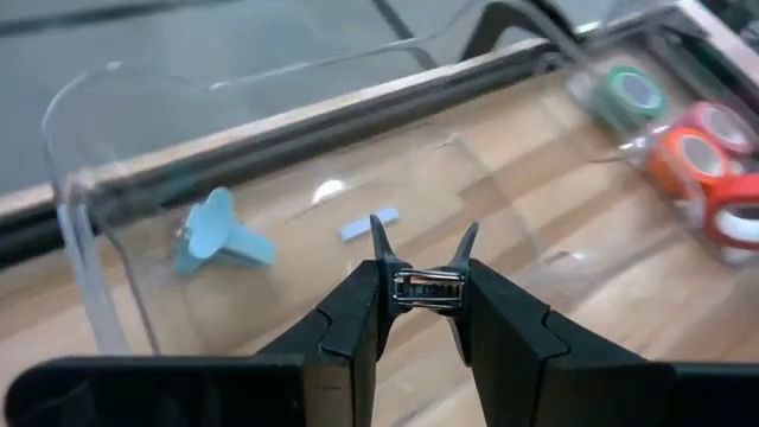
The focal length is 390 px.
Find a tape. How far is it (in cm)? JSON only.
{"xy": [731, 224], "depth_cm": 30.3}
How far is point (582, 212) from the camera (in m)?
0.31
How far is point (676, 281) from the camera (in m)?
0.30
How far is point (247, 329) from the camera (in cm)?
21.7
